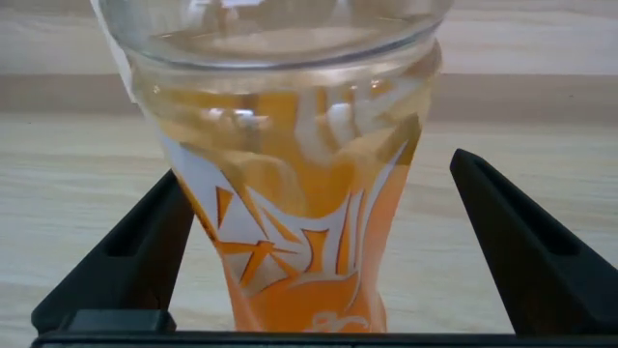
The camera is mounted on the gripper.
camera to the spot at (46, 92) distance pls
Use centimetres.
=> 49.2
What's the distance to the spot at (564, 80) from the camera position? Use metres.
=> 0.393
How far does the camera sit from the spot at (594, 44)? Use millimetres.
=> 381
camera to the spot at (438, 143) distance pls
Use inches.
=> 12.2
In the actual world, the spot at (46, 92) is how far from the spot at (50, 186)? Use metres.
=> 0.284
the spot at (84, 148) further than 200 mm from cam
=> yep
